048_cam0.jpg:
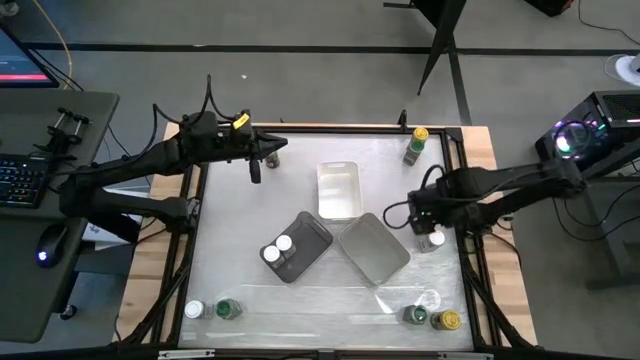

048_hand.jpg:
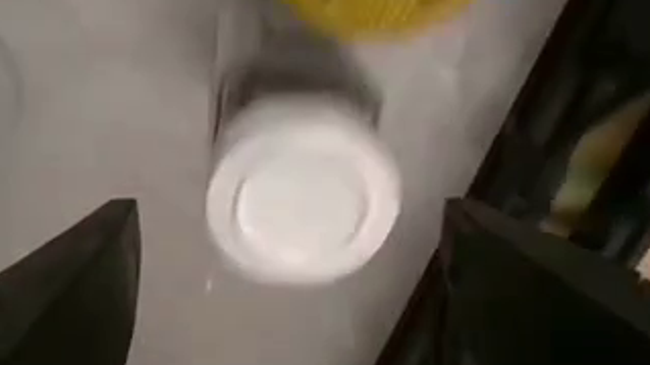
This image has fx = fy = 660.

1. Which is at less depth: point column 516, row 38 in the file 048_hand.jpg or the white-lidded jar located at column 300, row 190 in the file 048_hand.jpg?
white-lidded jar located at column 300, row 190 in the file 048_hand.jpg
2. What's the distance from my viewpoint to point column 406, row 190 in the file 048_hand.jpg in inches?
11.4
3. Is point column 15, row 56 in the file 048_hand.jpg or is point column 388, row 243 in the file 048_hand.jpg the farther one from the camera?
point column 388, row 243 in the file 048_hand.jpg
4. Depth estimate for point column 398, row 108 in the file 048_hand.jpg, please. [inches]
10.5
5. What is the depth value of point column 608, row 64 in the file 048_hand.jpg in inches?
9.4
